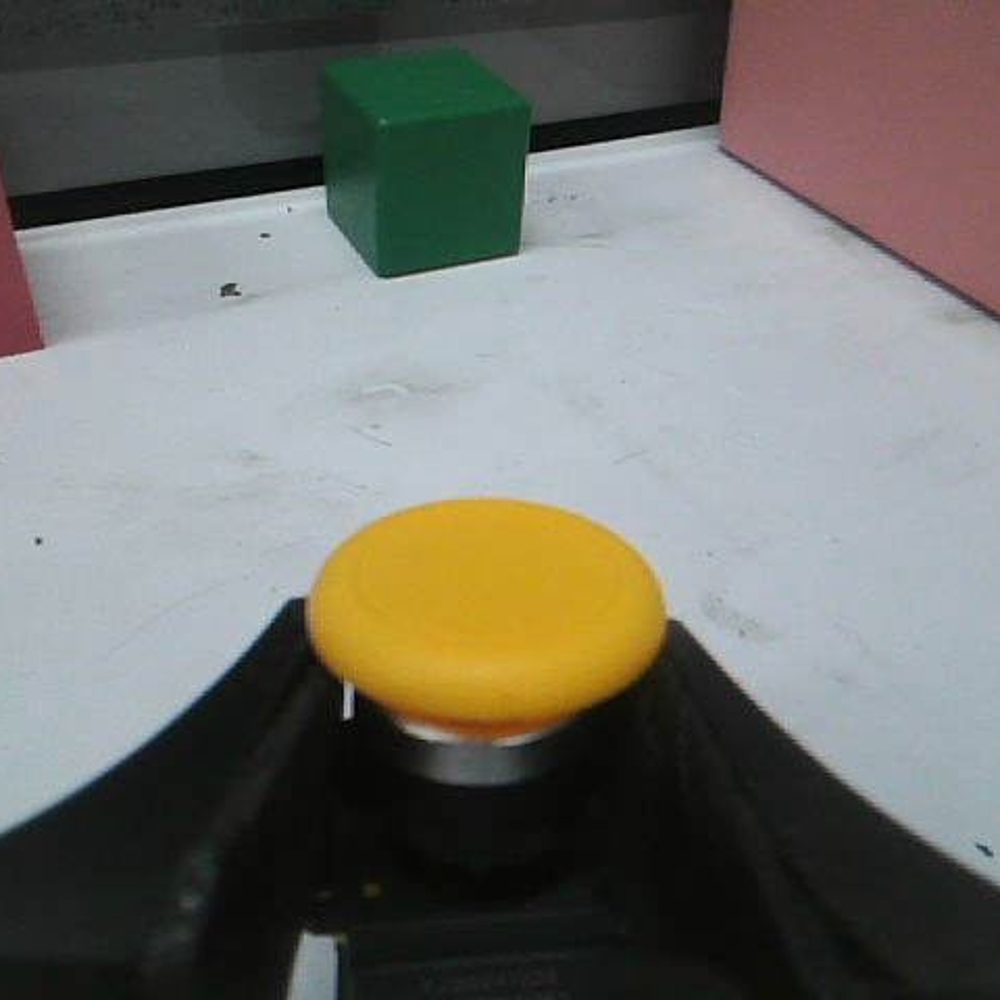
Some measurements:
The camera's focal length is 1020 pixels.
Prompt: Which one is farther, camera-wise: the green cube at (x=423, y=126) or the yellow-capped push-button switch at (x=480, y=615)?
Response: I'd go with the green cube.

